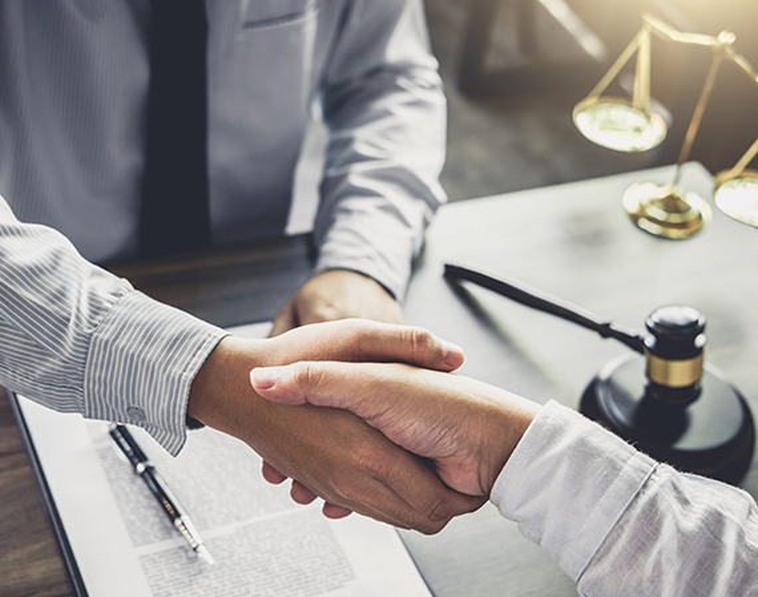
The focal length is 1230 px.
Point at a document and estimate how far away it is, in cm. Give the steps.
Pixel: (218, 513)
Edges: (43, 470), (430, 593)
Size in the image = sqrt((430 - 43)^2 + (593 - 470)^2) = 406 px
Real size ≈ 23.6 cm
Depth = focal length * real size / size in the image = 1230 * 23.6 / 406 = 71.5 cm
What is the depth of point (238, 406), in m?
0.736
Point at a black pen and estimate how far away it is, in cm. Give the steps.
Pixel: (158, 488)
Edges: (112, 423), (212, 563)
Size in the image = sqrt((212 - 112)^2 + (563 - 423)^2) = 172 px
Real size ≈ 10.2 cm
Depth = focal length * real size / size in the image = 1230 * 10.2 / 172 = 72.9 cm
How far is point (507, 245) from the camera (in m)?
0.953
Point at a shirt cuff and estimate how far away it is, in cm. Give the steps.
Pixel: (569, 484)
Edges: (552, 557), (585, 419)
Size in the image = sqrt((585 - 552)^2 + (557 - 419)^2) = 142 px
Real size ≈ 8.0 cm
Depth = focal length * real size / size in the image = 1230 * 8.0 / 142 = 69.3 cm
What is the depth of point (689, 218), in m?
0.969
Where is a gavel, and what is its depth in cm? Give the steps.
Pixel: (654, 386)
Edges: (450, 263), (750, 458)
Size in the image = sqrt((750 - 450)^2 + (458 - 263)^2) = 358 px
Real size ≈ 23.1 cm
Depth = focal length * real size / size in the image = 1230 * 23.1 / 358 = 79.4 cm
